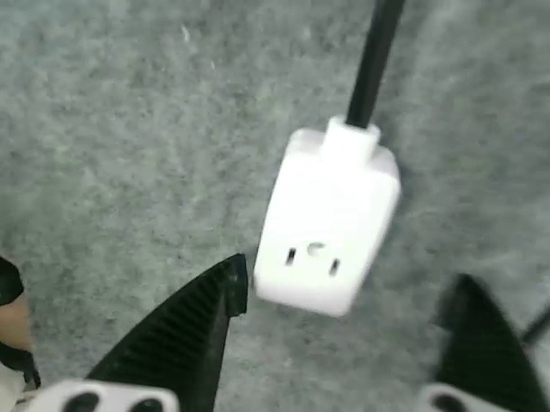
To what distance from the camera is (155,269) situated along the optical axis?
0.459 ft

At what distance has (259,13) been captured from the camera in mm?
96

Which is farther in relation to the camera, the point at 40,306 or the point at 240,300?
the point at 40,306

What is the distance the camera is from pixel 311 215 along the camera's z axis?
0.326ft

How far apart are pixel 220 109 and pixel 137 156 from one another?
3.2cm

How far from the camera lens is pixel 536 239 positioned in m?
0.12

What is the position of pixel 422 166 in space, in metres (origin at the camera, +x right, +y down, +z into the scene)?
(0.040, -0.011, 0.110)

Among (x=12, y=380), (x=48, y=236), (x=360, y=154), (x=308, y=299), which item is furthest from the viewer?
(x=12, y=380)

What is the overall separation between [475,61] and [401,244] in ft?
0.18

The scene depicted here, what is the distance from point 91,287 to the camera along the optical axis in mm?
148

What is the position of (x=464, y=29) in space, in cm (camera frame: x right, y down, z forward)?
(4.3, -4.2, 9.1)

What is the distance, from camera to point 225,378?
0.16 m

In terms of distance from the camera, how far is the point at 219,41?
0.329ft

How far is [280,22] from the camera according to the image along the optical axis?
96 mm

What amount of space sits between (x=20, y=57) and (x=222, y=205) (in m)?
0.07

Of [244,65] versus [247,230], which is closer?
[244,65]

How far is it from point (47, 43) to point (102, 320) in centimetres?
10.3
